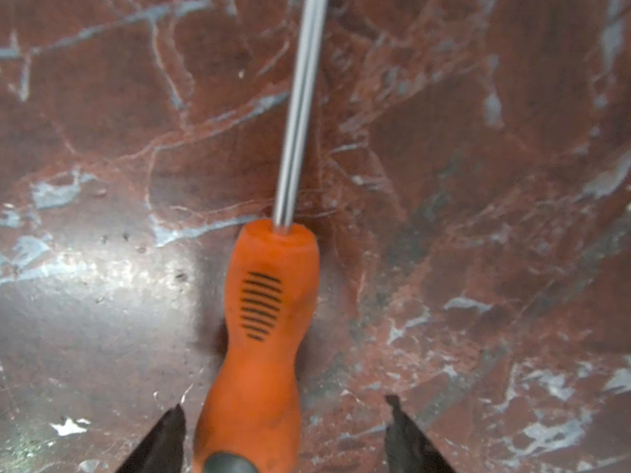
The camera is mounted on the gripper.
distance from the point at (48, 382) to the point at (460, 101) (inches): 5.9
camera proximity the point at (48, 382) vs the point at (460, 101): point at (460, 101)
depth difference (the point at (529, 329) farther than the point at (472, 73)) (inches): 1.4
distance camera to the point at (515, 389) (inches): 5.0
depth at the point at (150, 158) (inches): 3.0
